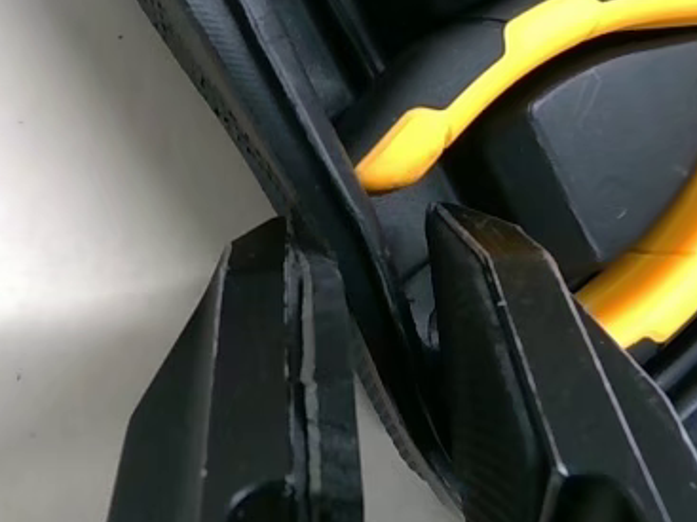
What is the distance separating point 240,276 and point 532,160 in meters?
0.05

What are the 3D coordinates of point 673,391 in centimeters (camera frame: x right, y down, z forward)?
(5.0, 2.0, 11.6)

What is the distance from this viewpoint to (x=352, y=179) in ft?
0.26

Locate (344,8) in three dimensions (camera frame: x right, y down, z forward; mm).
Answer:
(-1, -37, 105)

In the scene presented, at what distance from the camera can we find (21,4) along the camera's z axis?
9.5cm

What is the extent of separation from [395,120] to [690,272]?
5.1cm

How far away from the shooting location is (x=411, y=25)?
101 millimetres

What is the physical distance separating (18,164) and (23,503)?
0.150 feet

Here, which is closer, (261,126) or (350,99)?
(261,126)

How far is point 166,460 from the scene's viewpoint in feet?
0.20

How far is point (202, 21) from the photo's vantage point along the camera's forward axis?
7.1 centimetres

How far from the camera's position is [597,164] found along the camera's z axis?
105mm

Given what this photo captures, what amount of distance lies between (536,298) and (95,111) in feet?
0.21

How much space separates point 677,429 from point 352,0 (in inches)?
2.80

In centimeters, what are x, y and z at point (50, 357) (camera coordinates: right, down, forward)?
(-4.1, 1.3, 10.1)

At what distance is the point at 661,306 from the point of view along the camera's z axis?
107 millimetres

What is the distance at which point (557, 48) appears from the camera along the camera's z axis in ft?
0.33

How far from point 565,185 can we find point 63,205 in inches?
2.71

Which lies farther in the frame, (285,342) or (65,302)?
(65,302)

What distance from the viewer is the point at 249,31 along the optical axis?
0.07 metres

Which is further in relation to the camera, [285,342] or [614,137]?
[614,137]
